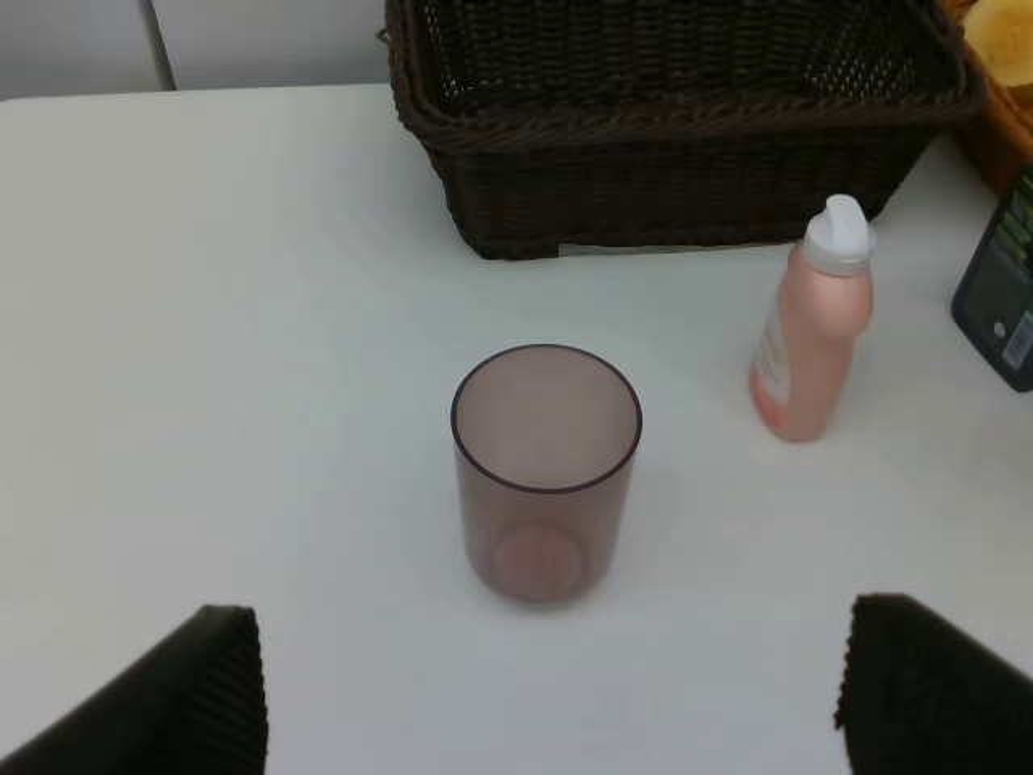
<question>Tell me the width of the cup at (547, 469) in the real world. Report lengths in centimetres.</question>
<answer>6 cm</answer>
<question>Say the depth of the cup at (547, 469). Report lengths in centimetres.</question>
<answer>41 cm</answer>
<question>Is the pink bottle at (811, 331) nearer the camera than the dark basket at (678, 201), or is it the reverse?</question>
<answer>the pink bottle</answer>
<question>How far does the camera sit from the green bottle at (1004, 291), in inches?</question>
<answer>19 in</answer>
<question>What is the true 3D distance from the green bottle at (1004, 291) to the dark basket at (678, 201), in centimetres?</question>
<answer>17 cm</answer>
